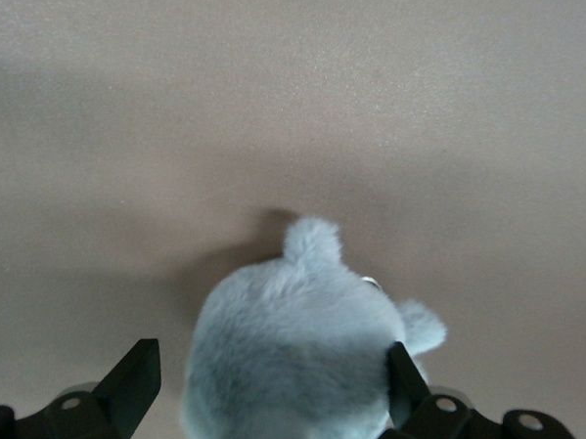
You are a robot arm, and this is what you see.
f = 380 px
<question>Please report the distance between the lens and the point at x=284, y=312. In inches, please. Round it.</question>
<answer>6 in</answer>
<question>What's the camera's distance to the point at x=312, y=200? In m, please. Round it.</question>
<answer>0.17 m</answer>
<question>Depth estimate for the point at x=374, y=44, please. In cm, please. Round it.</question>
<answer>15 cm</answer>
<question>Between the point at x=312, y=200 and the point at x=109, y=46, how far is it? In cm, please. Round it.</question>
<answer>10 cm</answer>
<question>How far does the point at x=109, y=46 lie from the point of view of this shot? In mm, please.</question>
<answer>134 mm</answer>
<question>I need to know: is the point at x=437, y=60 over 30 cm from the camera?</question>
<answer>No</answer>
